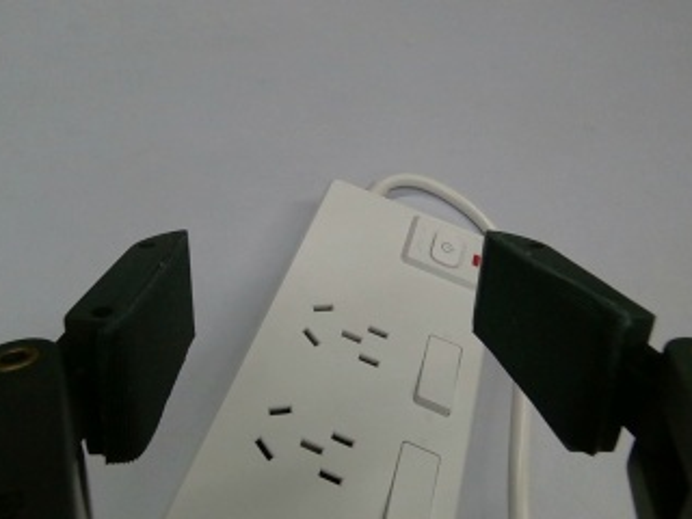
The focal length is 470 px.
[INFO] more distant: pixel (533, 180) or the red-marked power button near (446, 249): pixel (533, 180)
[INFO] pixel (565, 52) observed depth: 380 millimetres
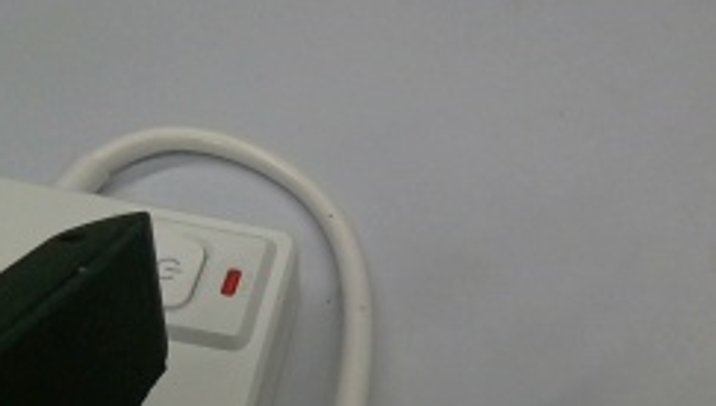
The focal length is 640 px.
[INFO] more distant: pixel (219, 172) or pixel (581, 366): pixel (219, 172)
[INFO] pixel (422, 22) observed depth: 250 millimetres
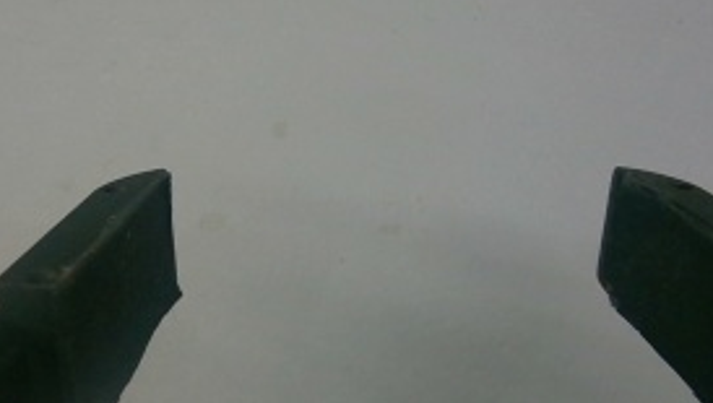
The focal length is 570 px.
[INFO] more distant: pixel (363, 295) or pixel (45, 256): pixel (363, 295)
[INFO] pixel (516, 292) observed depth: 161 millimetres
